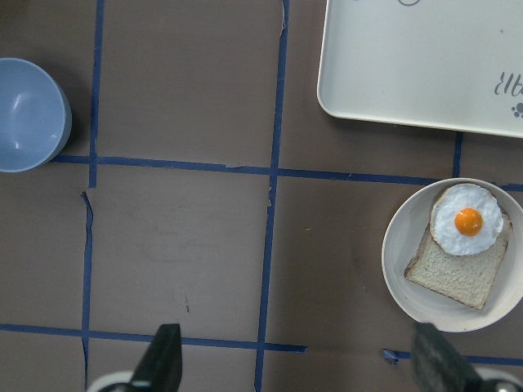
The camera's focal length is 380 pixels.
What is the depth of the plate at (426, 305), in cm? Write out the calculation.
True size ≈ 19.7 cm
Edges: (452, 179), (452, 331)
Apparent size = 331 − 179 = 152 px
Depth = focal length × true size ÷ apparent size = 380 × 19.7 ÷ 152 = 49.2 cm
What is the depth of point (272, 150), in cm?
50.2
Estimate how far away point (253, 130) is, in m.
0.501
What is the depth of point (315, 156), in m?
0.502
